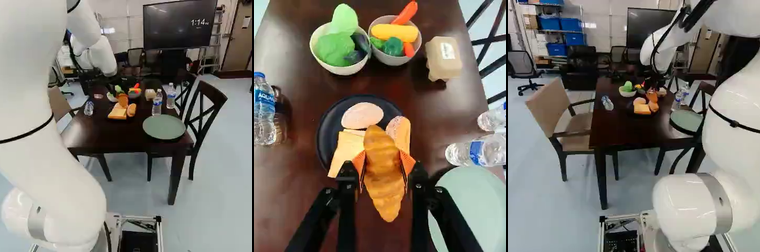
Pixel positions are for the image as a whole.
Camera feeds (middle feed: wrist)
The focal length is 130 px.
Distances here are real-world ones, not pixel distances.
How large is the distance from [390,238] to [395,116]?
31.2 cm

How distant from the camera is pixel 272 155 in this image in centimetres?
31.7

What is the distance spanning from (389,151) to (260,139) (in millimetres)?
301

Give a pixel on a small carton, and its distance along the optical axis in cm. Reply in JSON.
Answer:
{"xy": [444, 57], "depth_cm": 38.2}

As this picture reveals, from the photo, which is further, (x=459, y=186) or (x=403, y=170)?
(x=459, y=186)

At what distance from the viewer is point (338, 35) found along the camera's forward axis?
0.33m

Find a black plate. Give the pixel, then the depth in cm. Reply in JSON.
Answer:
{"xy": [326, 134], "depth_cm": 33.9}

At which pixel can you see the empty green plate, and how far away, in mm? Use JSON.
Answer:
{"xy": [477, 210], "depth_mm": 318}

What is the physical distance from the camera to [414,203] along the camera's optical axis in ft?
0.34

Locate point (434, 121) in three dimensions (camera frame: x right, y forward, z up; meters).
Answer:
(0.173, 0.389, 0.013)

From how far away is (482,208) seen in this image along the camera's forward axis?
0.32 meters

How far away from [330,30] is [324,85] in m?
0.16

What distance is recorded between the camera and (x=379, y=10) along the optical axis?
1.649 ft

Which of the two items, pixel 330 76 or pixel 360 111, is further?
pixel 330 76

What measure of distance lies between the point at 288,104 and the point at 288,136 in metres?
0.09

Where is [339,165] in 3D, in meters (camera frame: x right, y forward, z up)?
(-0.094, 0.289, -0.091)

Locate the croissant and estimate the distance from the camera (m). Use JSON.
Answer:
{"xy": [385, 181], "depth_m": 0.165}

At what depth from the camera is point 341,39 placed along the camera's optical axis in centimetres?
32.4

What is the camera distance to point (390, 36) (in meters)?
0.38

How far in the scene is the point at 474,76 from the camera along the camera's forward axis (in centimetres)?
45.6

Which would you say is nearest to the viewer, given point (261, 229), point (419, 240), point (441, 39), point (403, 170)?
point (419, 240)
